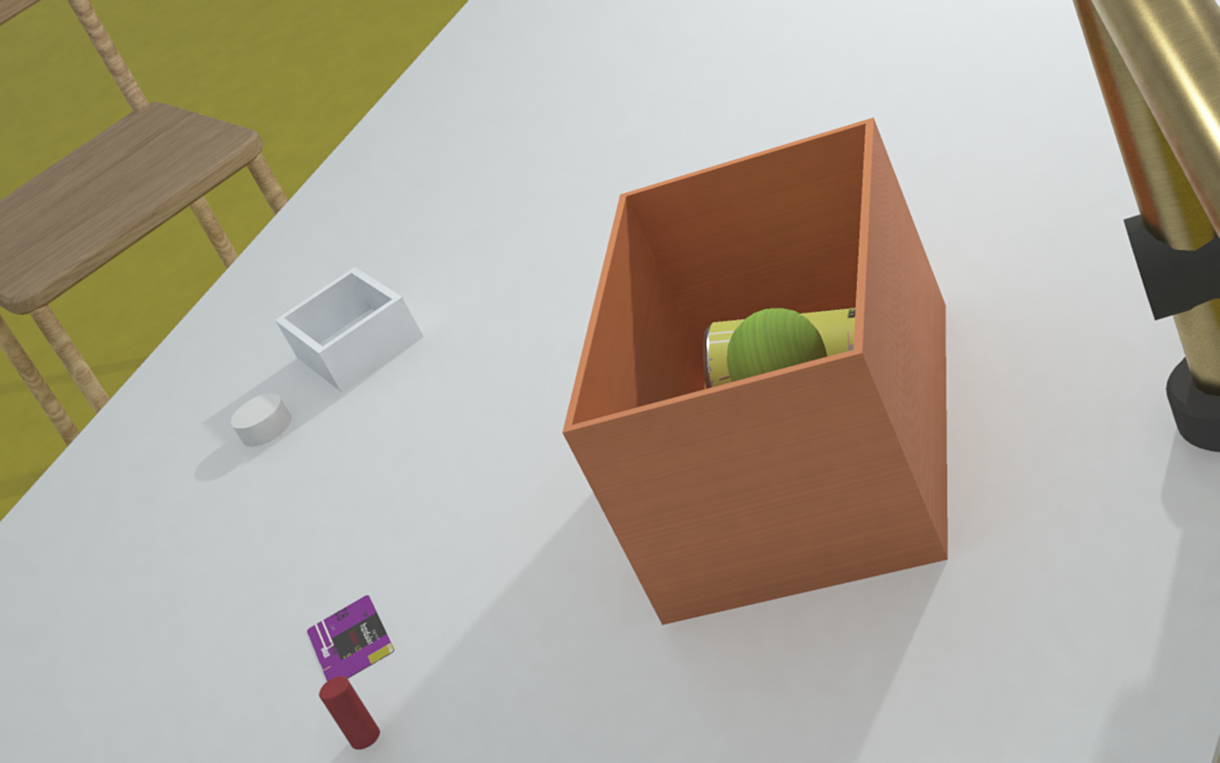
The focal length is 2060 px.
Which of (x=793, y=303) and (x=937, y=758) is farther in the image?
(x=793, y=303)

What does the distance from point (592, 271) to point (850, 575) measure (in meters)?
0.574

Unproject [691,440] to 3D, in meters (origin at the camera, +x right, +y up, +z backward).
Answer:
(0.051, -0.037, -1.301)

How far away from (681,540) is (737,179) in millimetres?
312

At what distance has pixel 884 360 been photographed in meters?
1.302

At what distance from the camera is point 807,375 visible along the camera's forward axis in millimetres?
1261

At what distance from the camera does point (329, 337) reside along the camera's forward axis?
1946 millimetres

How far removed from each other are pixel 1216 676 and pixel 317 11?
13.041 ft

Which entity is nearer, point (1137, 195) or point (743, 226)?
point (1137, 195)

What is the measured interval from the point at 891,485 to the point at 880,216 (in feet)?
0.691

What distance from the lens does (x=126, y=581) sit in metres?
1.735

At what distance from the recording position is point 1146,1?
97.5cm

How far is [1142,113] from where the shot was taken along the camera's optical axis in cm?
118.2

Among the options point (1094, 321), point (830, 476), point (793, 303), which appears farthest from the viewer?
point (793, 303)

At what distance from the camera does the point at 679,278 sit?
5.192 feet

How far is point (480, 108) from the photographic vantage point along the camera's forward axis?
88.96 inches

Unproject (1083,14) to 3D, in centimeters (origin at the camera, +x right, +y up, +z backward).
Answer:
(26.6, 20.6, -115.8)
